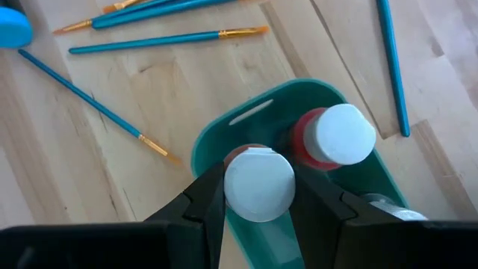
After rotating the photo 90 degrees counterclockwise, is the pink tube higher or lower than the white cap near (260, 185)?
Higher.
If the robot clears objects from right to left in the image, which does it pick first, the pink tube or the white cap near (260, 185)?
The pink tube.
